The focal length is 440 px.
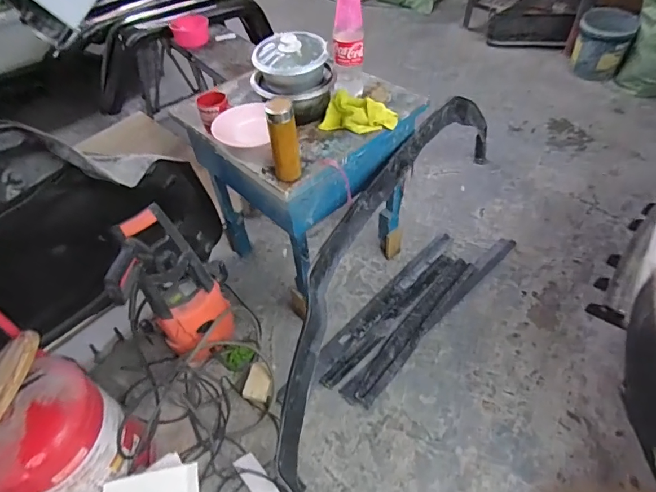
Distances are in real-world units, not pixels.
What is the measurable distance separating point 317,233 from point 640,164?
1625mm

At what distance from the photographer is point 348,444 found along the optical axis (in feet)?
4.672

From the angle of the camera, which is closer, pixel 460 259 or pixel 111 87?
pixel 460 259

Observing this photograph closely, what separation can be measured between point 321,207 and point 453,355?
748mm

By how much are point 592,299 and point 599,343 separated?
194mm

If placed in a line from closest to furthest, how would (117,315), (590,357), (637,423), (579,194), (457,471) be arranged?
1. (637,423)
2. (457,471)
3. (590,357)
4. (117,315)
5. (579,194)

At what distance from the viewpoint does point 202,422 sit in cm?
146.1

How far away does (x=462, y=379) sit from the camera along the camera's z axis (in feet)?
5.047

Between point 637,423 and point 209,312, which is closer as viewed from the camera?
point 637,423

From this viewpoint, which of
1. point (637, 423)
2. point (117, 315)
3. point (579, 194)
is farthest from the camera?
point (579, 194)

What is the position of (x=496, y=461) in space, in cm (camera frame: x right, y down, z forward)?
(52.8, 67.4, 136.3)

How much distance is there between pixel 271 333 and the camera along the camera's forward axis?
5.584 ft

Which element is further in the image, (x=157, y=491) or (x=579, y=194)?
(x=579, y=194)

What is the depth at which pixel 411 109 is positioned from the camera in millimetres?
1379

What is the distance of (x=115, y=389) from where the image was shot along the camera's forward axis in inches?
63.72

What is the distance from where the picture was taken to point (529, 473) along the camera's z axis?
1325 millimetres

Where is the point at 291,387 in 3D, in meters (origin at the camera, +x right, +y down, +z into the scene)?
(-0.102, 0.395, 1.215)

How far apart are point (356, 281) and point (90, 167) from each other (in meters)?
1.089

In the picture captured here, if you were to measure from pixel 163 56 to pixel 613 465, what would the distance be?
286.5 cm

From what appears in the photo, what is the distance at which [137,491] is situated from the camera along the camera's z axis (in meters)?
1.124

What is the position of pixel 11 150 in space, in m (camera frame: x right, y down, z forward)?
(-0.766, -0.232, 1.054)

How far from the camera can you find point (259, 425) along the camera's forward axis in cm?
147.4

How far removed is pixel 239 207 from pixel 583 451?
65.35 inches
